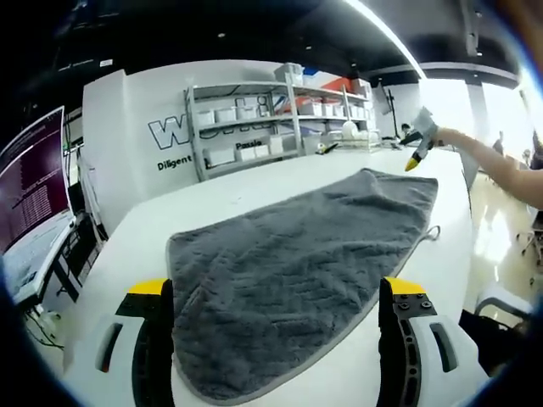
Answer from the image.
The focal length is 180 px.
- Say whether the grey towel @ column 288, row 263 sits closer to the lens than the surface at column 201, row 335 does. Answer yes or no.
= No
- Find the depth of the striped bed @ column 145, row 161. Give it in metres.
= Not in this picture
